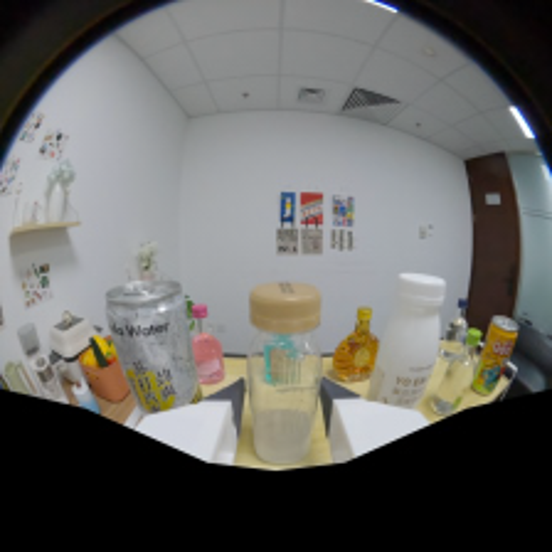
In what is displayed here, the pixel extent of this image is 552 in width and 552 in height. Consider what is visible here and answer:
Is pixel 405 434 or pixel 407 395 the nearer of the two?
pixel 405 434

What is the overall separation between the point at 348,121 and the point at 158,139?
1812 mm

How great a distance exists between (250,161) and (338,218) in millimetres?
975

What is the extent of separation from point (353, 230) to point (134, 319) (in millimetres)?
2022

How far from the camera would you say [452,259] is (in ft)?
6.425

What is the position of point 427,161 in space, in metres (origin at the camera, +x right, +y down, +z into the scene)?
(1.777, -1.365, 1.751)

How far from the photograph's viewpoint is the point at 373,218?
1872 mm

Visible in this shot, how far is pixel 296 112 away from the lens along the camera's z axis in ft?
5.505

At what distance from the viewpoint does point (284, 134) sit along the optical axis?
67.97 inches

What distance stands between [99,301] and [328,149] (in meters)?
2.175

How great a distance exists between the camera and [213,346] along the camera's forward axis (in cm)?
23.3

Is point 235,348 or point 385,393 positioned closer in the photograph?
point 385,393

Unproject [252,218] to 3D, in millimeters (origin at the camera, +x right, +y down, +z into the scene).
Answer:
(-210, -532, 1869)

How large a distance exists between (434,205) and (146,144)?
283.3 centimetres

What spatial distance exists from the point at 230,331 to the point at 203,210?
3.917ft

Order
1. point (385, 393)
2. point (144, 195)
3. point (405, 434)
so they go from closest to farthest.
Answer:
point (405, 434), point (385, 393), point (144, 195)

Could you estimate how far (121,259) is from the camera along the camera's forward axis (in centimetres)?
103.9

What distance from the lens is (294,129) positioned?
5.632 feet

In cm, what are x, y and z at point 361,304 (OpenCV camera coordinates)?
(84.5, 26.8, 202.2)

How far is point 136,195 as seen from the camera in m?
1.127

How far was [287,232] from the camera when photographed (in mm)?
1893

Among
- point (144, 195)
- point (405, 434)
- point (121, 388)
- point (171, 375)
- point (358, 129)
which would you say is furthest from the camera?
point (358, 129)
